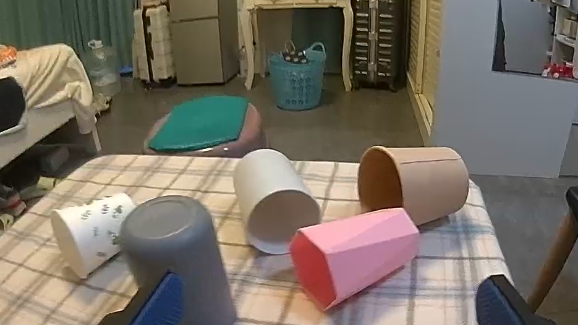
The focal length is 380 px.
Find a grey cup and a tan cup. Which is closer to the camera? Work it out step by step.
Grey cup: pixel (168, 233), depth ~ 22.0 cm
Tan cup: pixel (425, 183), depth ~ 34.2 cm
Depths: 22.0 < 34.2
Answer: grey cup
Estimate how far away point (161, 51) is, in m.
2.604
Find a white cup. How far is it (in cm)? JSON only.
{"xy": [85, 233], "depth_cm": 29.1}
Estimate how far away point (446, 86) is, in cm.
135.7
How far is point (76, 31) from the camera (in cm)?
300.6
